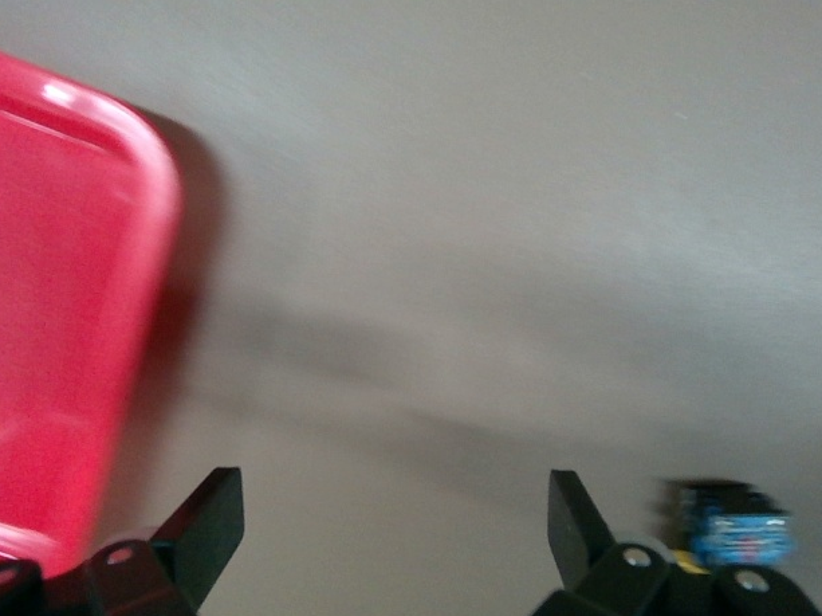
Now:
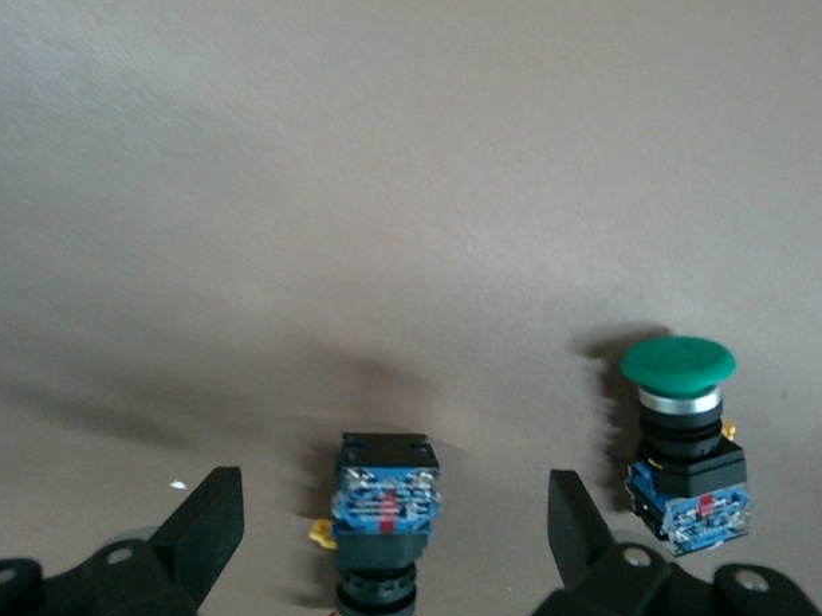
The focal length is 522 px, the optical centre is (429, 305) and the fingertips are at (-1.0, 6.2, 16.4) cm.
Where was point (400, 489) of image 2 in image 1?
[760, 532]
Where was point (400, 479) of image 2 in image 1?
[759, 525]
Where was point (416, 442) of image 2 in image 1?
[751, 491]
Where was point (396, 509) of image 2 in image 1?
[757, 546]
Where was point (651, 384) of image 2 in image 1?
out of view
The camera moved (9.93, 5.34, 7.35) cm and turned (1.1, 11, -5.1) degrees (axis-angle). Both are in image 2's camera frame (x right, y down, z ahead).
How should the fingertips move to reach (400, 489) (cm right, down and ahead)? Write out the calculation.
Same point in image 1: (760, 532)
Lens distortion: small
With the camera's turn undone = (760, 532) rotated by (-1.1, -11, 5.1) degrees = (616, 545)
Shift in x = 616 − 400 = 216 px
Pixels from centre = 616 − 429 = 187 px
Depth = (focal length × move right − pixels from centre × move ahead) ÷ shift = (522 × 9.93 − 187 × 7.35) ÷ 216 = (5183.46 − 1374.45) ÷ 216 = 3809.01 ÷ 216 = 17.6 cm
Right of the camera = (x − centre x) × depth ÷ focal length = (400 − 429) × 17.6 ÷ 522 = -1.0 cm
Down from the camera = (y − centre y) × depth ÷ focal length = (489 − 305) × 17.6 ÷ 522 = 6.2 cm
Offset = (right, down, depth) − fingertips = (-1.0, 6.2, 17.6) − (-1.0, 6.2, 16.4) = (0.0, 0.0, 1.2) cm
Is that point where the fingertips would close? maybe
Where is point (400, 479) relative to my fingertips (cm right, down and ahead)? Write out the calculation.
Same point in image 1: (759, 525)
Lens distortion: small
With the camera's turn undone = (759, 525) rotated by (-1.1, -11, 5.1) degrees = (616, 538)
Shift in x = 616 − 400 = 216 px
Pixels from centre = 616 − 429 = 187 px
Depth = (focal length × move right − pixels from centre × move ahead) ÷ shift = (522 × 9.93 − 187 × 7.35) ÷ 216 = (5183.46 − 1374.45) ÷ 216 = 3809.01 ÷ 216 = 17.6 cm
Right of the camera = (x − centre x) × depth ÷ focal length = (400 − 429) × 17.6 ÷ 522 = -1.0 cm
Down from the camera = (y − centre y) × depth ÷ focal length = (479 − 305) × 17.6 ÷ 522 = 5.9 cm
Offset = (right, down, depth) − fingertips = (-1.0, 5.9, 17.6) − (-1.0, 6.2, 16.4) = (0.0, -0.3, 1.2) cm
Is that point where the fingertips would close? maybe
